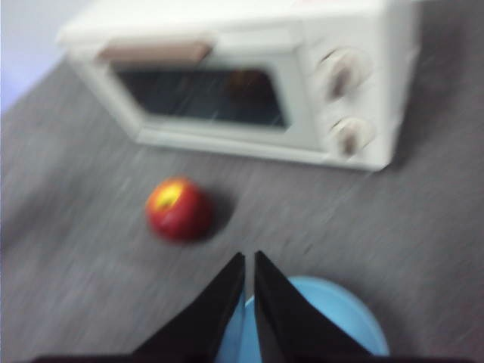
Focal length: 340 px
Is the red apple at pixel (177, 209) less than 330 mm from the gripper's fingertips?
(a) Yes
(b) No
a
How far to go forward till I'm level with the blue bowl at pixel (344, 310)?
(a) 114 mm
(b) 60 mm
a
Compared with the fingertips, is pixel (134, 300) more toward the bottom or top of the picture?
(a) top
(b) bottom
b
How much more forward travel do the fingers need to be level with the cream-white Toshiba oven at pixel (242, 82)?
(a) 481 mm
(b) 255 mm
b
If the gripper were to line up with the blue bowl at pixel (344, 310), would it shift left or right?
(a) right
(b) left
a
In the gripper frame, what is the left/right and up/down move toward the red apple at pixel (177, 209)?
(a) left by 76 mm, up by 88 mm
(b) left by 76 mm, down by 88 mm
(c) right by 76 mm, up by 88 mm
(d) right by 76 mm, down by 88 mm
b
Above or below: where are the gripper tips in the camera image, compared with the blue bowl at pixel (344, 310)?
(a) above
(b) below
a
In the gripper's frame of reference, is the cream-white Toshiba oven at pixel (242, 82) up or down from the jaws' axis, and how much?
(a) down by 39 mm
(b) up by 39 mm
b
